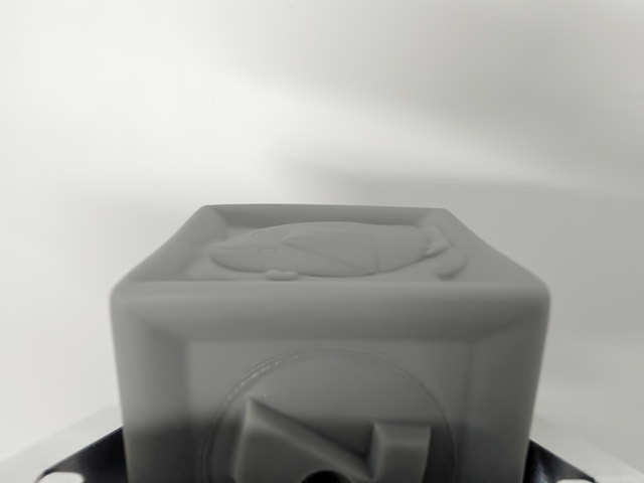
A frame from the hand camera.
Along the camera's viewing axis, the point at column 482, row 220 is 0.17 m out.
Along the camera's viewing axis, the point at column 371, row 200 is 0.17 m out.
The point at column 461, row 130 has a depth from the camera of 0.16 m.
The camera sees the point at column 217, row 195 at a depth of 0.17 m.
The distance separating the point at column 116, row 186 and the point at column 482, row 220 is roughly 0.12 m.
